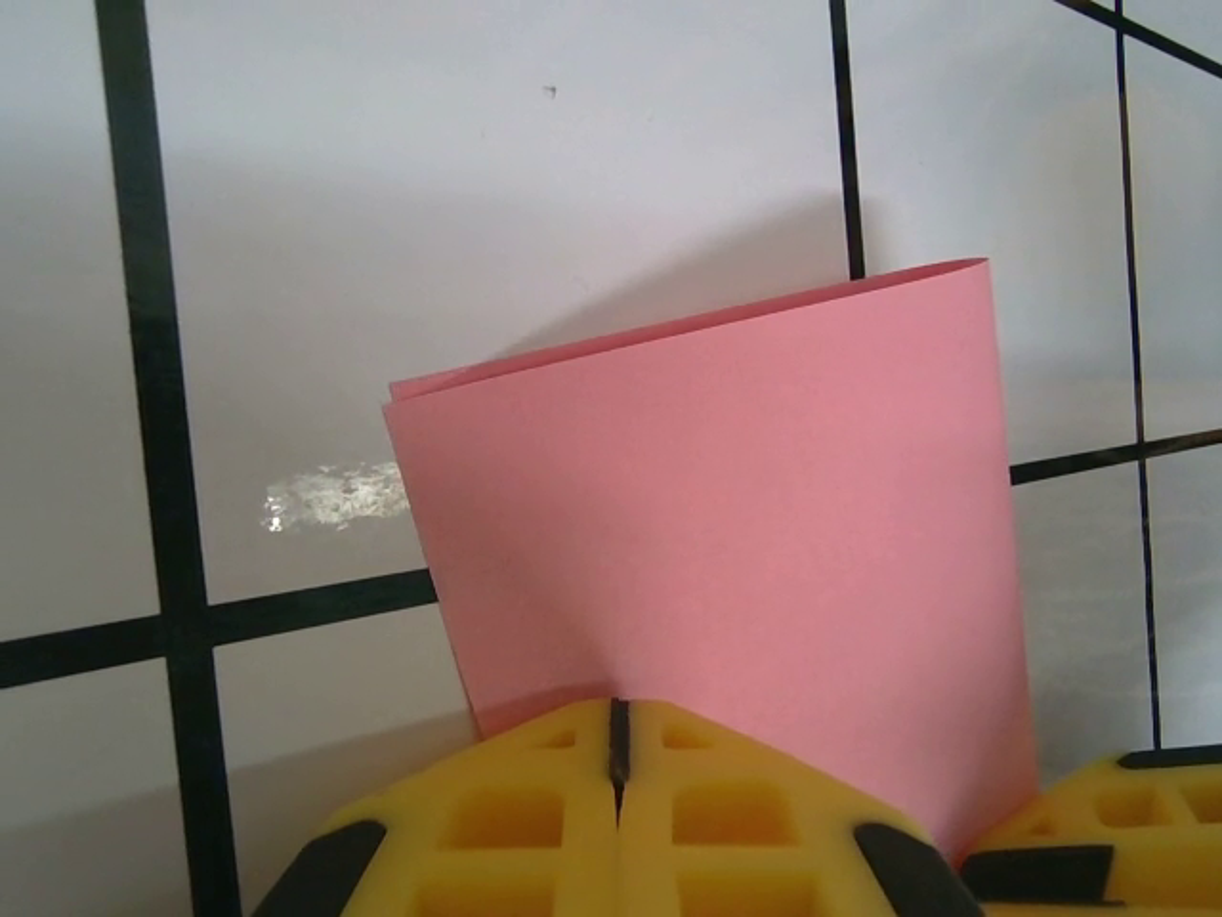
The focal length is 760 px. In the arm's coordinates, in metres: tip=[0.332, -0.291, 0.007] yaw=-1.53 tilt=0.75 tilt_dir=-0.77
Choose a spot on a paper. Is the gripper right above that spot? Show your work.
Paper: at (726, 537)
Spot straight below the gripper: (606, 732)
Gap right in the image: about 0.011 m
Gap up in the image: about 0.025 m
Image right, in the arm's axes = (cos(yaw), sin(yaw)) = (cos(-1.53), sin(-1.53)) = (0.041, -0.999)
Image up, in the arm's axes = (-sin(yaw), cos(yaw)) = (0.999, 0.041)
Move = gap right * image right + gap up * image up = 0.011 * (0.041, -0.999) + 0.025 * (0.999, 0.041) = (0.025, -0.010) m
Goal = tip + move = (0.332, -0.291) + (0.025, -0.010) = (0.357, -0.301) m
Distance to move = sqrt(0.025^2 + (-0.010)^2) = 0.027 m
Lined up (within 0.02 m)? 0.027 >= 0.02, so no
